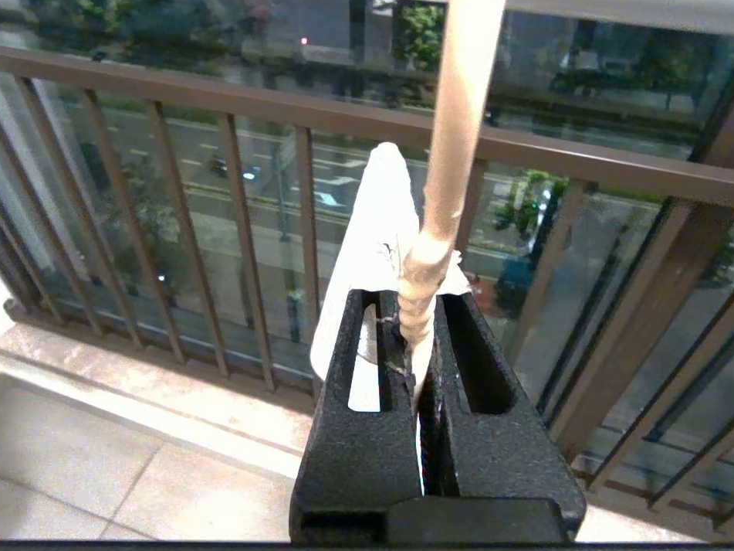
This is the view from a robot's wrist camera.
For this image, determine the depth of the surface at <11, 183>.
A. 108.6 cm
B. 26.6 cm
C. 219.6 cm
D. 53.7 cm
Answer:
A
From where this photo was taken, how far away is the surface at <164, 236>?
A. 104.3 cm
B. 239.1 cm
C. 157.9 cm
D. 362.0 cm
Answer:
A
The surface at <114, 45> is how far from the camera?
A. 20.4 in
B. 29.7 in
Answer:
B
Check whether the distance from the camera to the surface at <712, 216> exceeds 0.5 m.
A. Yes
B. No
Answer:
A
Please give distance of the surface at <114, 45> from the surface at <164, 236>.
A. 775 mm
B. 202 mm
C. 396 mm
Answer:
C
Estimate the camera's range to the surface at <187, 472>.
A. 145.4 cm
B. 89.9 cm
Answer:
A
